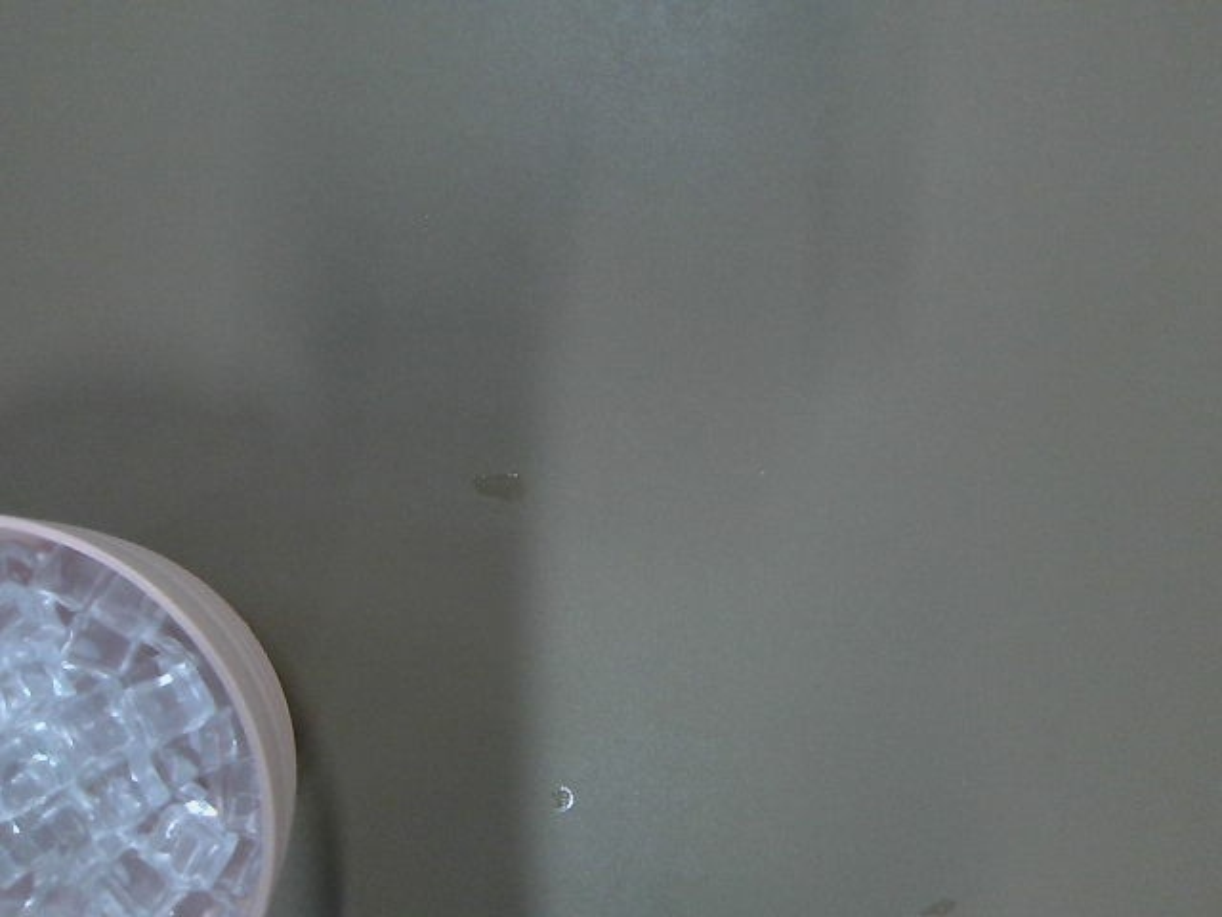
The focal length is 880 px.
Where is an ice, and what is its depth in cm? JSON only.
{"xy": [188, 839], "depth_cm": 32.3}
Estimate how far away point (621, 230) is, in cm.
36.7
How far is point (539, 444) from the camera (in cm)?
37.1
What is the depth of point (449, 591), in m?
0.374
